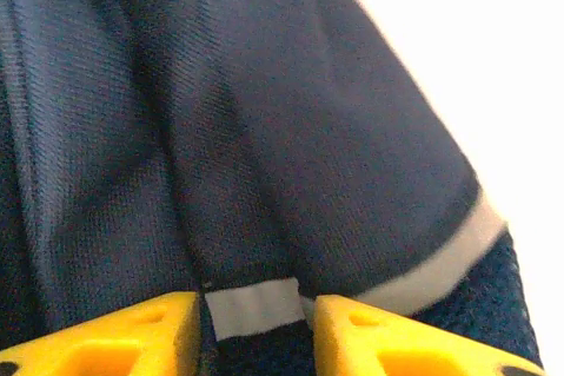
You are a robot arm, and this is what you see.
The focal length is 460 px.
1. Relative to my gripper, is the bag located at (112, 104) on the left or the right?
left
2. Along the gripper's pointing direction, how far is the fingertip plane from the bag located at (112, 104)? Report lengths in cm.
1.5 cm
3. What is the up/down distance the TCP must travel in the tool frame to align with the bag located at (112, 104)? Report lengths in cm.
up by 4.0 cm
